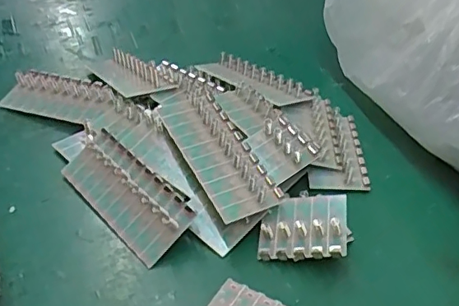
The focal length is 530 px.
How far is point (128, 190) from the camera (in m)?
0.249
